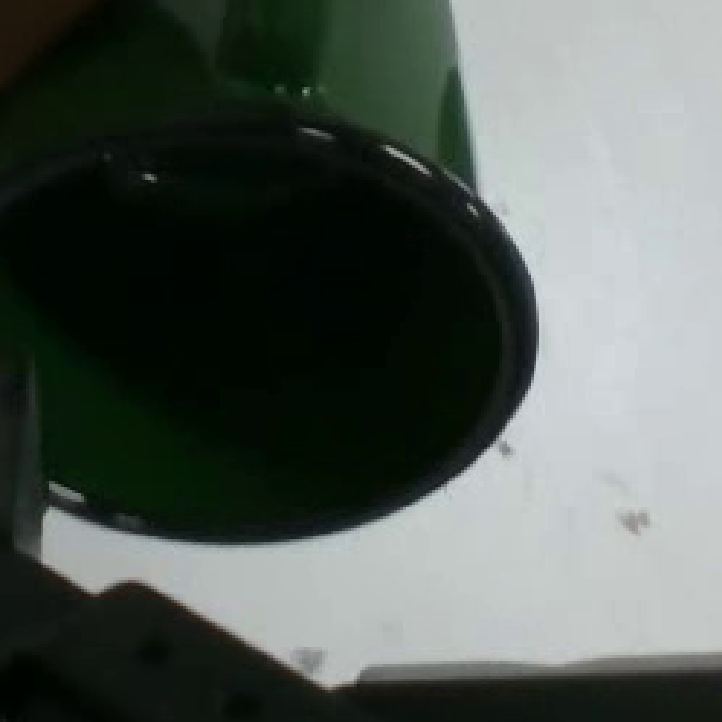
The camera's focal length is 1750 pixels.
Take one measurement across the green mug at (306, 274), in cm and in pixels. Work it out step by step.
Physical size ≈ 8.9 cm
Endpoints: (71, 34), (481, 453)
Size in the image = √((481 − 71)² + (453 − 34)²) = 586 px
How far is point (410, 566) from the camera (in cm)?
41.9
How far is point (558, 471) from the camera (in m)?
0.472
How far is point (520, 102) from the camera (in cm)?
55.1
